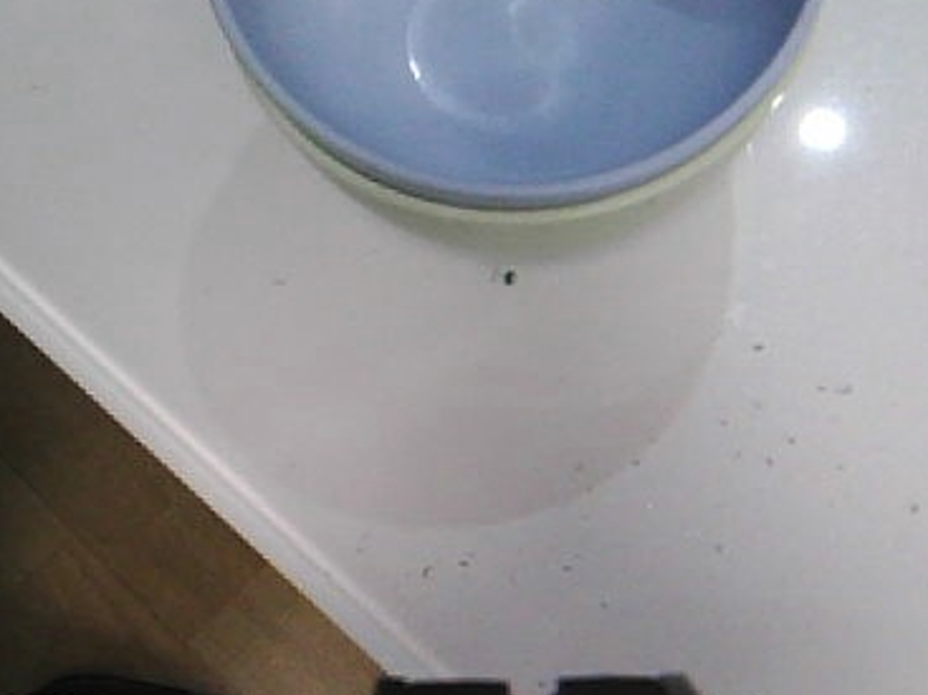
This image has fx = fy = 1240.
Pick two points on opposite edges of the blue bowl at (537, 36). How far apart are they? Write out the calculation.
Physical size: about 12.2 cm
Edge pixels: (228, 35), (797, 35)
Size in pixels = 797 - 228 = 569 px
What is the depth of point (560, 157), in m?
0.32
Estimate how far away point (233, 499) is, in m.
0.31
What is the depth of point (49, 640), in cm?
106.1
